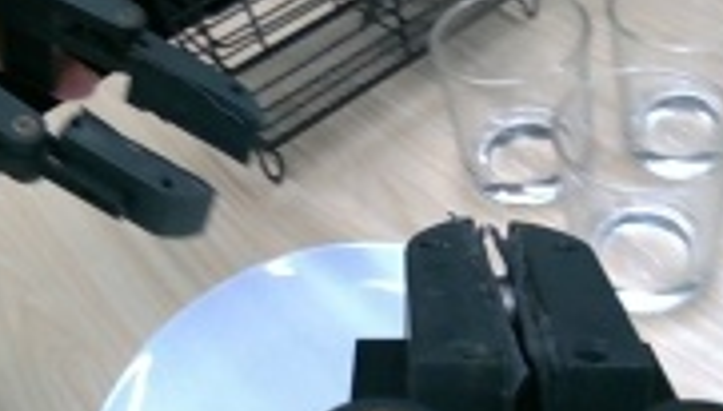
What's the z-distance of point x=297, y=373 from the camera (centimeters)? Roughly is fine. Approximately 39 centimeters.
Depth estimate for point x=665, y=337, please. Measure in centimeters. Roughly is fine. Somewhere near 37 centimeters.
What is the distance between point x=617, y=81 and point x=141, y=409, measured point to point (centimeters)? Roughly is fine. I get 25 centimeters.
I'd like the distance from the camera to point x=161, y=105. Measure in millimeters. Its depth is about 244 millimeters.
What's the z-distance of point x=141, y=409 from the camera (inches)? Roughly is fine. About 15 inches.
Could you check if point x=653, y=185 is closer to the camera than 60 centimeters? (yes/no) yes
